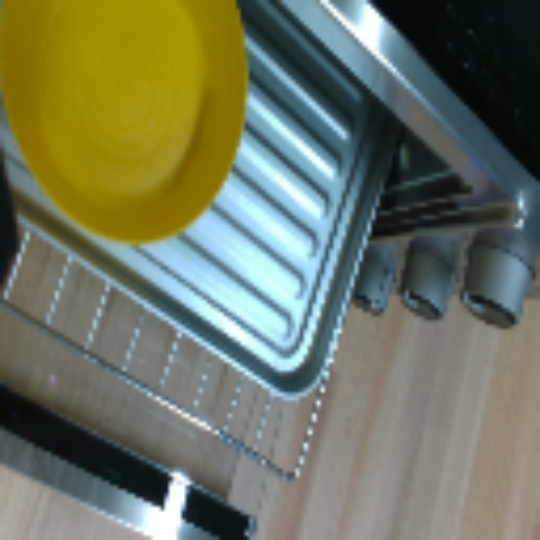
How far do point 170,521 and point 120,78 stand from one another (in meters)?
0.219

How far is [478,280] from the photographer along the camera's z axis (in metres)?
0.298

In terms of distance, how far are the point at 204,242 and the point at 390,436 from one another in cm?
24.2

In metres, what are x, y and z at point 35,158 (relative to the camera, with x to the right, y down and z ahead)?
(-0.116, -0.041, 0.260)

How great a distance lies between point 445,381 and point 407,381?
43 millimetres

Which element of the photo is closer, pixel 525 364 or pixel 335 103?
pixel 335 103

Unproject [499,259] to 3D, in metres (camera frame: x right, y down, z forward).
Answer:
(0.127, -0.004, 0.292)

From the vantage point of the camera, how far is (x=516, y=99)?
0.267m

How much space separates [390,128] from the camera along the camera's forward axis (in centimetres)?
35.2

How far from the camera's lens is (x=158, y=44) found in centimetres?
29.5

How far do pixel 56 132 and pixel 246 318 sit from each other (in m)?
0.133

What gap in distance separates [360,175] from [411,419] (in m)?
0.205

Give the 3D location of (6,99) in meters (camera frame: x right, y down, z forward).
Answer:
(-0.125, -0.060, 0.249)

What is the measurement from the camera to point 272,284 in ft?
1.078

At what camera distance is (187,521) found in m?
0.365

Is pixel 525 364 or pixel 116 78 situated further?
pixel 525 364

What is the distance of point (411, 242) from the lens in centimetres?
35.0

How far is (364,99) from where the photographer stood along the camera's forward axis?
35.3cm

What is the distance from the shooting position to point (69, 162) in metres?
0.280

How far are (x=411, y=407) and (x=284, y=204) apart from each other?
225 millimetres
